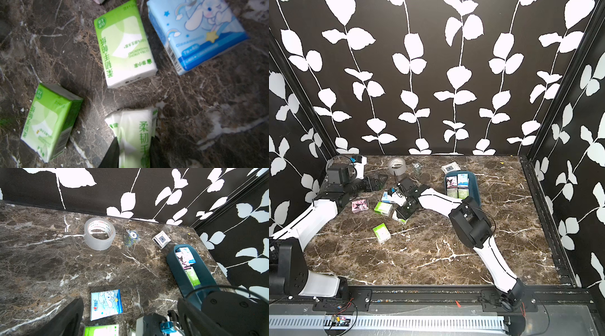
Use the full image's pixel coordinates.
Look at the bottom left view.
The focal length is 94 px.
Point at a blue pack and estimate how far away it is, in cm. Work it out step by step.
Position in the image: (106, 304)
Endpoints: (90, 307), (121, 303)
Apparent size = √((121 − 90)² + (307 − 303)²) = 31 px
Actual size ≈ 7.3 cm
Distance from the camera = focal length × actual size / apparent size = 94 × 7.3 / 31 = 22.1 cm
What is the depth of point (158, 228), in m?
0.538
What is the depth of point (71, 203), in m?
0.358
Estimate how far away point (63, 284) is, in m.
0.233
